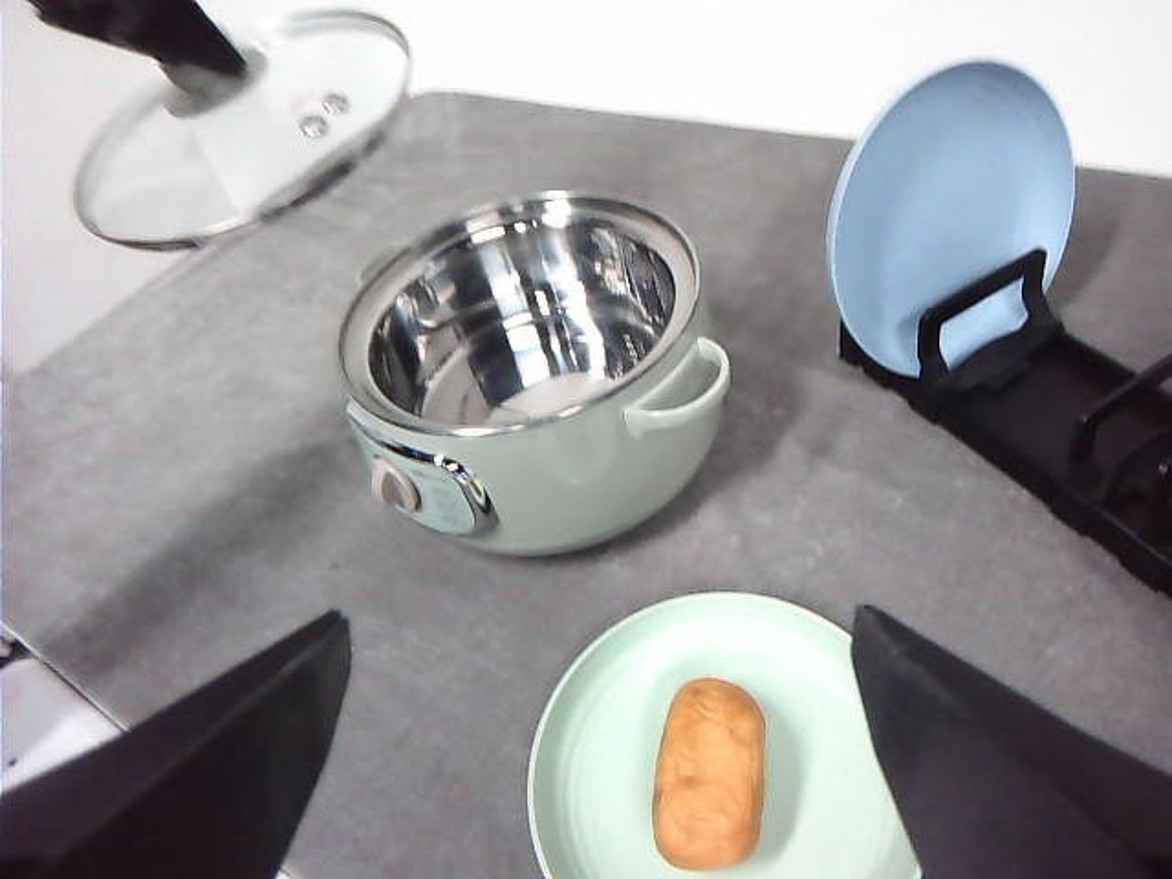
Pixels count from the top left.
How far is the black dish rack at x=1081, y=429 away from the sage-green steamer at x=550, y=449? (Unit: metres) 0.297
At what distance from the camera does the pale green plate at x=596, y=760 appear? (Unit: metres) 0.447
How far would I have to move to get from the pale green plate at x=596, y=760 to the blue plate at x=954, y=182 in a straight line? (Unit: metres) 0.434
